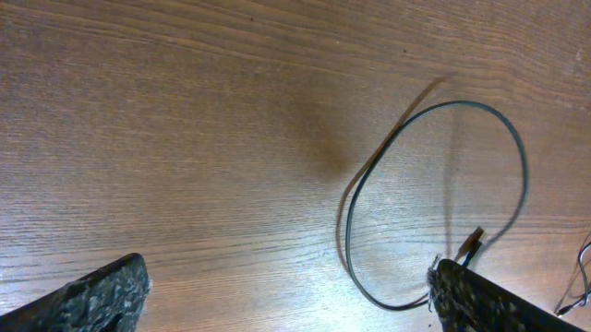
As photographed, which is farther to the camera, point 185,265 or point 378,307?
point 378,307

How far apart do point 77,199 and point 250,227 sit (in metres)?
0.122

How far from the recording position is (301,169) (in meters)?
0.244

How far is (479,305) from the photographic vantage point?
0.074 m

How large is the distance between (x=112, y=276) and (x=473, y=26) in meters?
0.305

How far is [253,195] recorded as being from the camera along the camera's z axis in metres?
0.238

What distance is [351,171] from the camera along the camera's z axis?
10.31 inches

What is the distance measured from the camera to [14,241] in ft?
0.631

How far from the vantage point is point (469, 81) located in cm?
27.2

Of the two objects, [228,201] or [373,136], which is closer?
[228,201]

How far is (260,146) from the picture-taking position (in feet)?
0.744

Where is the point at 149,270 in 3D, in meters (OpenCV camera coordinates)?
(-0.114, 0.081, 0.230)

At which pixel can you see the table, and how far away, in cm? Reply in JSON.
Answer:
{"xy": [185, 111], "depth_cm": 20.0}

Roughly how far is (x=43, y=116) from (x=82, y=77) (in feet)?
0.108

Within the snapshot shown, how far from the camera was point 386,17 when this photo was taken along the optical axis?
0.225 meters

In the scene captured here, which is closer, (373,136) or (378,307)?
(373,136)

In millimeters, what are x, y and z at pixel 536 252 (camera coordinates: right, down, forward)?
(335, 120, 413)

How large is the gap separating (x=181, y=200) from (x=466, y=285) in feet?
0.628
